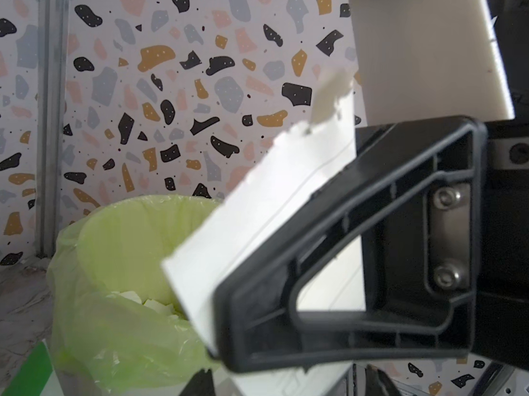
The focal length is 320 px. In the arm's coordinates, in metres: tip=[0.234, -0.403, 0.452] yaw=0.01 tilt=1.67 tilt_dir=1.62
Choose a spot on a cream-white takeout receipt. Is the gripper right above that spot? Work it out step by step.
Cream-white takeout receipt: at (276, 202)
Going straight down, the gripper lands at: (292, 386)
Gap right in the picture ≈ -0.020 m
Gap up in the picture ≈ -0.013 m, after correcting for the viewing angle (in raw pixels, the point is above the landing spot)
Picture right, in the arm's axes = (cos(yaw), sin(yaw)) = (cos(0.01), sin(0.01)) = (1.000, 0.010)
Picture up, in the arm's axes = (-sin(yaw), cos(yaw)) = (-0.010, 1.000)
Move = gap right * picture right + gap up * picture up = -0.020 * (1.000, 0.010) + (-0.013) * (-0.010, 1.000) = (-0.020, -0.013) m
New position = tip + move = (0.234, -0.403) + (-0.020, -0.013) = (0.214, -0.416) m
Distance to move = sqrt((-0.020)^2 + (-0.013)^2) = 0.024 m
Lined up (within 0.02 m)? 0.024 >= 0.02, so no
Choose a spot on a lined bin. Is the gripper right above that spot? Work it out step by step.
Lined bin: at (116, 251)
Going straight down, the gripper lands at: (292, 386)
Gap right in the picture ≈ -0.191 m
Gap up in the picture ≈ 0.314 m
Picture right, in the arm's axes = (cos(yaw), sin(yaw)) = (cos(0.01), sin(0.01)) = (1.000, 0.010)
Picture up, in the arm's axes = (-sin(yaw), cos(yaw)) = (-0.010, 1.000)
Move = gap right * picture right + gap up * picture up = -0.191 * (1.000, 0.010) + 0.314 * (-0.010, 1.000) = (-0.194, 0.312) m
New position = tip + move = (0.234, -0.403) + (-0.194, 0.312) = (0.040, -0.091) m
Distance to move = sqrt((-0.194)^2 + 0.312^2) = 0.367 m
Lined up (within 0.02 m)? 0.367 >= 0.02, so no
